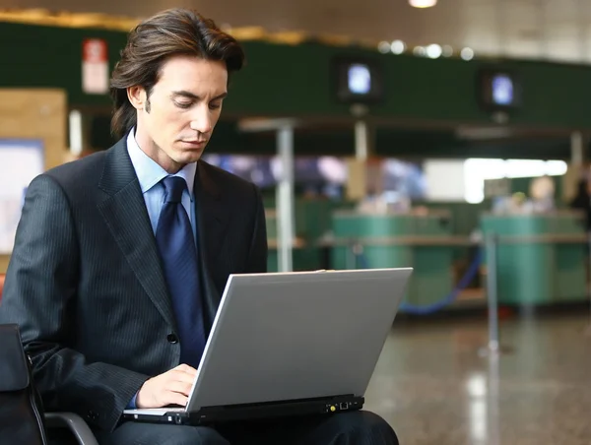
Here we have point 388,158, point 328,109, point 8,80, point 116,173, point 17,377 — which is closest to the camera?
point 17,377

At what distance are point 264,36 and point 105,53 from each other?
12.8 feet

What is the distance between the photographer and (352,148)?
53.3 ft

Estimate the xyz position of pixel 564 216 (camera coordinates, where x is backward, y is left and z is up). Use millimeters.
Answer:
(-11898, -3080, 73)

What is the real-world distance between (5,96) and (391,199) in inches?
284

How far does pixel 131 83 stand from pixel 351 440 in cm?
84

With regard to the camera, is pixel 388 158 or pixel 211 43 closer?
pixel 211 43

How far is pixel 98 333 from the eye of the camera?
2.07 metres

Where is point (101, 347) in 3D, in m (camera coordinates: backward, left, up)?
(-2.07, 0.39, -0.25)

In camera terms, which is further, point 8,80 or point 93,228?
point 8,80

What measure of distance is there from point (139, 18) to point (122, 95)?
8074 mm

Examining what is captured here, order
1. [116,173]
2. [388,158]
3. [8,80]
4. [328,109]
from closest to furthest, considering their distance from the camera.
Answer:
[116,173]
[8,80]
[328,109]
[388,158]

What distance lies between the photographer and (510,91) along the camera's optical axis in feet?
42.0

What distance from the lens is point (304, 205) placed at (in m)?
11.9

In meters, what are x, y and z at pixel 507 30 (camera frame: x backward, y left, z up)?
(-10.95, -2.23, 2.03)

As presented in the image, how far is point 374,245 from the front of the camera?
10805 millimetres

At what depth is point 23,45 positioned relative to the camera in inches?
371

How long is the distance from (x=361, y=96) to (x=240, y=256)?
9.39 metres

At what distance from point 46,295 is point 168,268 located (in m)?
0.27

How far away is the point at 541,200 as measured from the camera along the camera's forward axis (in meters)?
12.2

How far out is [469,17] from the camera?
1013 centimetres

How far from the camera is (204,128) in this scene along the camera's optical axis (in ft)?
6.79
